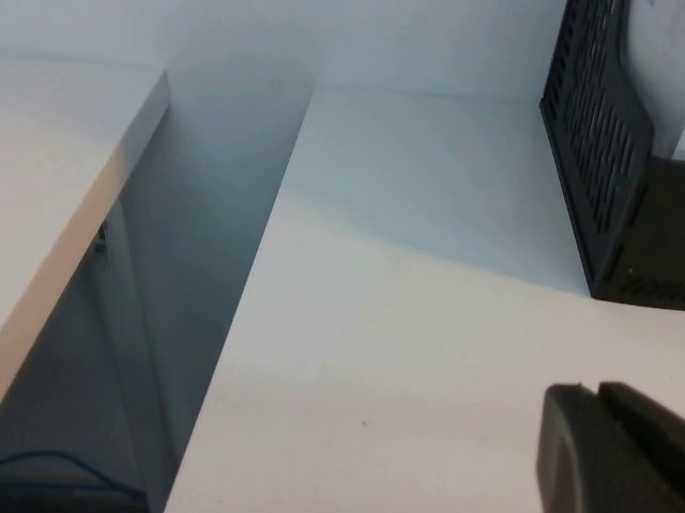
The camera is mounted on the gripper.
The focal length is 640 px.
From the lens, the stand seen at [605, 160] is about 39.1 centimetres away.
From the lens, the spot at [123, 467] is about 91.7 centimetres away.
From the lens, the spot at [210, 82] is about 59.4 centimetres away.
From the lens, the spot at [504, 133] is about 53.4 centimetres away.
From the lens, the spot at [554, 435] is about 10.4 centimetres away.
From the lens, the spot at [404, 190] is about 46.1 centimetres away.
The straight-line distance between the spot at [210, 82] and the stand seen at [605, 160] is 35.9 centimetres.
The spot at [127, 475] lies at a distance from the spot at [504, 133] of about 71.6 centimetres.
